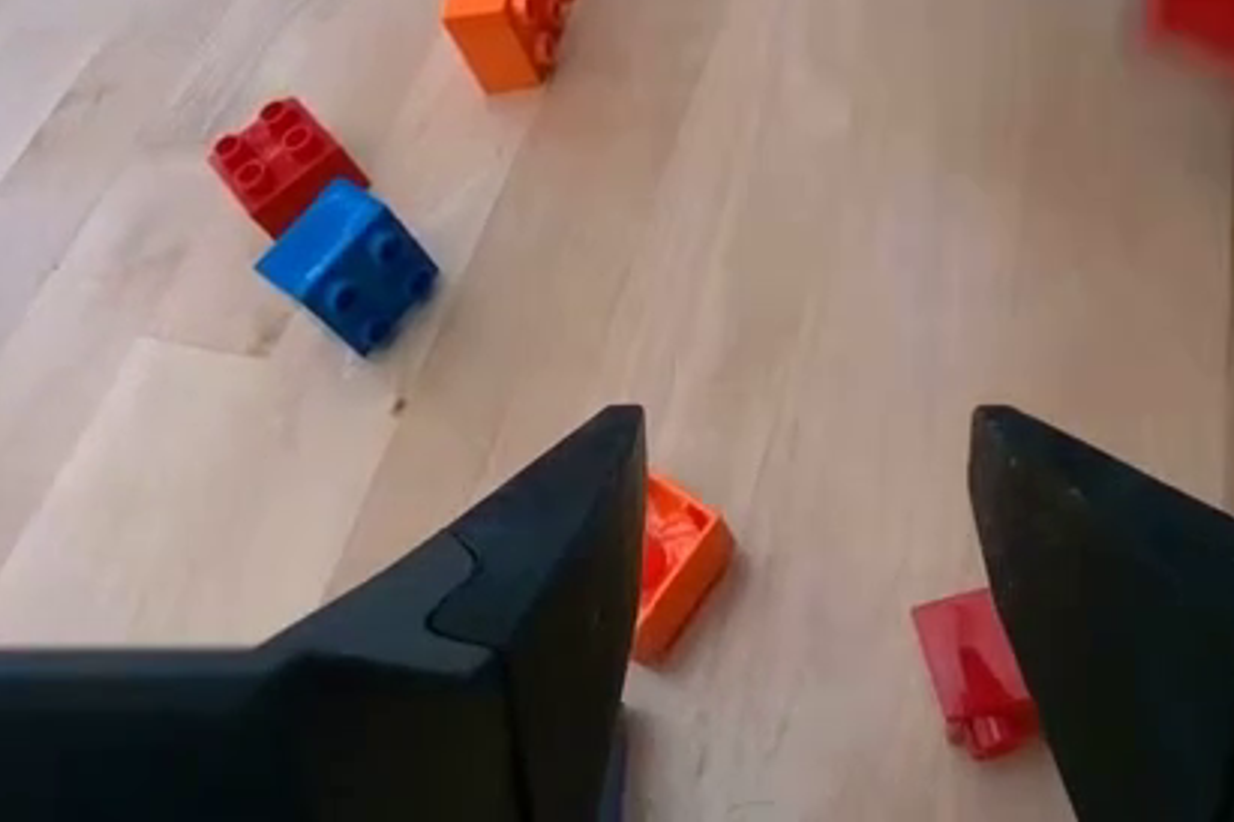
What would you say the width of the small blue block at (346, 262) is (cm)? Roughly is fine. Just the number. 4
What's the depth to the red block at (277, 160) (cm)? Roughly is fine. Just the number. 28
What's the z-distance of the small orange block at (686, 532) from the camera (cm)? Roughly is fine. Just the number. 19
